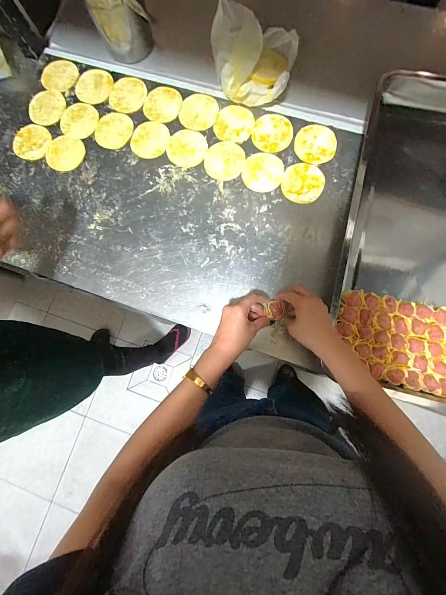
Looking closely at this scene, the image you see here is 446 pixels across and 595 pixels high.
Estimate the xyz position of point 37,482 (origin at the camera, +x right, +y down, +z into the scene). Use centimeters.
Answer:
(-86.4, 86.2, 125.2)

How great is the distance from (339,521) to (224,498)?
0.238ft

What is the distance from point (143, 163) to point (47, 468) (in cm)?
143.7

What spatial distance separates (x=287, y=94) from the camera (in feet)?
2.03

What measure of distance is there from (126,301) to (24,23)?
638 mm

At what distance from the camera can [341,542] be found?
0.16m

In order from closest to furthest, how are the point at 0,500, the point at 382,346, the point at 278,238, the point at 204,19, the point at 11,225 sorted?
the point at 11,225
the point at 382,346
the point at 278,238
the point at 204,19
the point at 0,500

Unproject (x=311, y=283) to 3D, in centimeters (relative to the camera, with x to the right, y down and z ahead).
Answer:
(17.1, -2.8, 52.3)

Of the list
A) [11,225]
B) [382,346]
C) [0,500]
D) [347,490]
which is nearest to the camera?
[347,490]

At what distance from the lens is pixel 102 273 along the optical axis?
0.54 m

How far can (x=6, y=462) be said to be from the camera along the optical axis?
1275 mm

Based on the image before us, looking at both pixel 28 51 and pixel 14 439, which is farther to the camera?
pixel 14 439

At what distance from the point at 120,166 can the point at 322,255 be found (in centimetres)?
45.9

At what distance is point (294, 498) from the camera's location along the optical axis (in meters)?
0.18

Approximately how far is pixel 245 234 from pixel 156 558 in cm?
47.7

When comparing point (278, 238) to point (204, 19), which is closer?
point (278, 238)

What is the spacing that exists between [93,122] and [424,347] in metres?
0.79

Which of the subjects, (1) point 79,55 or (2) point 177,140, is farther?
(1) point 79,55

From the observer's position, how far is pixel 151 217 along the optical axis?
1.801 feet

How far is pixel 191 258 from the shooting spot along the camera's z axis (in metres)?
0.53

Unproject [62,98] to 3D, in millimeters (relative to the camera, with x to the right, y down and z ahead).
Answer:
(-358, -444, 601)

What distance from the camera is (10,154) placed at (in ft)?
1.93

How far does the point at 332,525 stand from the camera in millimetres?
165
